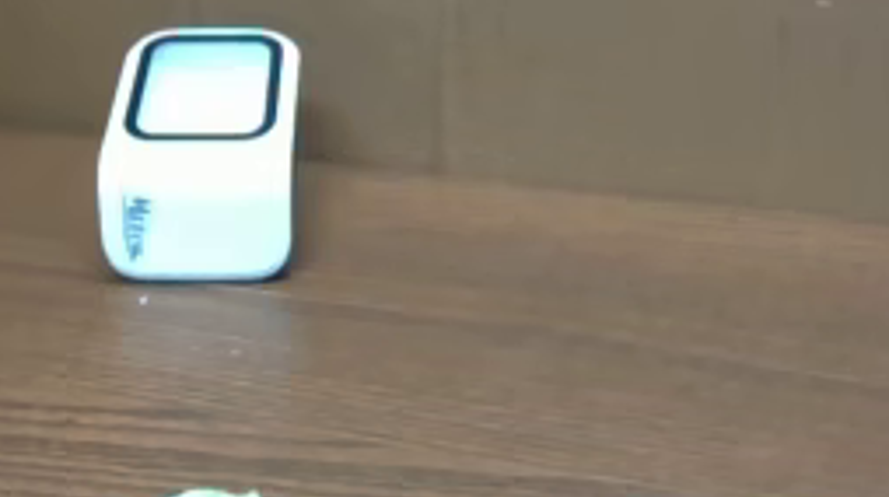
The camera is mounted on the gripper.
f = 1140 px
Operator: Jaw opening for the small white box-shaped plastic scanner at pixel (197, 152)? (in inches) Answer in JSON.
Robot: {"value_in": 3.4}
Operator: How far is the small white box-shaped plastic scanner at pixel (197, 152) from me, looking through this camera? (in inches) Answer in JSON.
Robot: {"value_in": 20.6}
